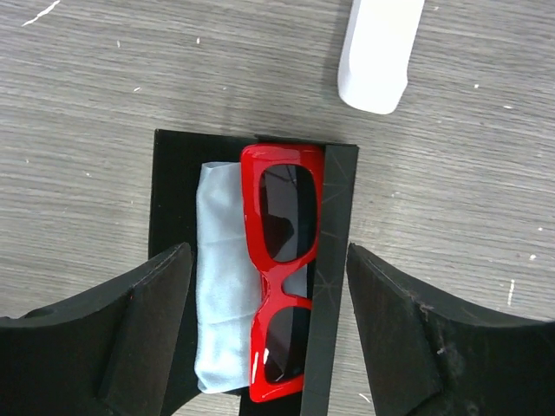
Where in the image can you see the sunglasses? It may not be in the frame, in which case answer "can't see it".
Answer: (284, 222)
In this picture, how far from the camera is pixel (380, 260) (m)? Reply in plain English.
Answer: I'd say 0.121 metres.
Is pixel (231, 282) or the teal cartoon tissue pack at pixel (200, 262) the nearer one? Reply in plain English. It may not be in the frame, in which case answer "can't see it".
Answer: can't see it
